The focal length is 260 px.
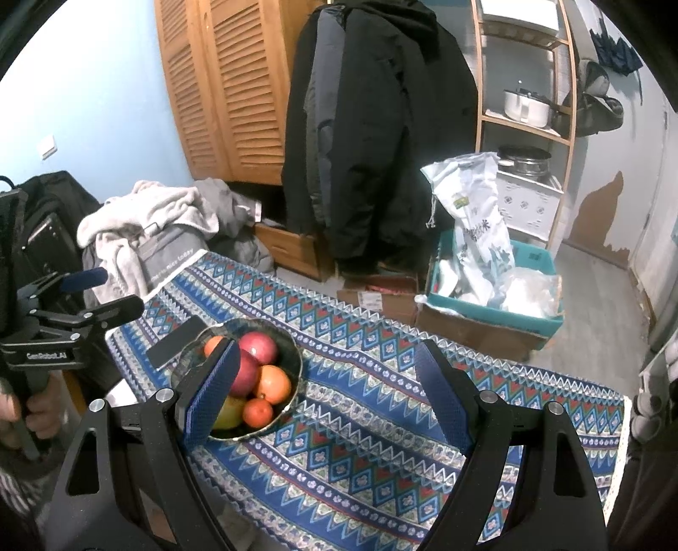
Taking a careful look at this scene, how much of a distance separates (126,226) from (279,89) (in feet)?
2.026

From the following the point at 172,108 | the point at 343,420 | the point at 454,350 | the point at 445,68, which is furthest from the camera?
the point at 172,108

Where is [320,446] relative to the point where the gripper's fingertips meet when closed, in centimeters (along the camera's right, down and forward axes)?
(-1.2, 20.3, 17.8)

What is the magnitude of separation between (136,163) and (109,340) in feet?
2.961

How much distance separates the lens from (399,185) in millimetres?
642

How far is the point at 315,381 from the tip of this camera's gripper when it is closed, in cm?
31.0

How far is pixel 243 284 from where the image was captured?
1.973ft

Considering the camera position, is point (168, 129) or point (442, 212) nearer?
point (442, 212)

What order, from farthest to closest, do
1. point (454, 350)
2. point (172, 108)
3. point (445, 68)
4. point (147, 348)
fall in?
point (172, 108)
point (445, 68)
point (147, 348)
point (454, 350)

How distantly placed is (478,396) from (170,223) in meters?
0.782

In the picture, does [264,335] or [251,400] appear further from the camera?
[264,335]

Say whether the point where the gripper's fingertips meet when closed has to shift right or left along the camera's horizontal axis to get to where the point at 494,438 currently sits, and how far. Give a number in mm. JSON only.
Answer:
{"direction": "right", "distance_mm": 48}

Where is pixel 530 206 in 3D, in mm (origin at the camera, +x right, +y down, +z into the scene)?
(574, -192, 559)

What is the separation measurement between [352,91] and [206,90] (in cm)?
66.8

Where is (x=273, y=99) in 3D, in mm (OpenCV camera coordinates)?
(-168, -539, 664)

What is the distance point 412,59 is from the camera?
44.3 centimetres

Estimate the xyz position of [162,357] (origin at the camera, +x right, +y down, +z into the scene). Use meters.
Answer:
(-0.359, 0.179, 0.463)

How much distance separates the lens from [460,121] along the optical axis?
0.547 m

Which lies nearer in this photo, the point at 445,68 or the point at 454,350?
the point at 454,350

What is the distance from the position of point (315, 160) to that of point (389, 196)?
0.719ft

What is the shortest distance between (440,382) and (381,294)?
749mm

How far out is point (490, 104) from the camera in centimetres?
65.5

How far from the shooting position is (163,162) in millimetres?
1043

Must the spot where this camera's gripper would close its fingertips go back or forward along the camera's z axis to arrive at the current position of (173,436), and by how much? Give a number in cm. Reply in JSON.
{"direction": "back", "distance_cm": 7.2}

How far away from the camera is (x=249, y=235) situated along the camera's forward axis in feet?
3.672

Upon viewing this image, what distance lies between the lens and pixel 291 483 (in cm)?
26.6

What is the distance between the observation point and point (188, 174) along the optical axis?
1182mm
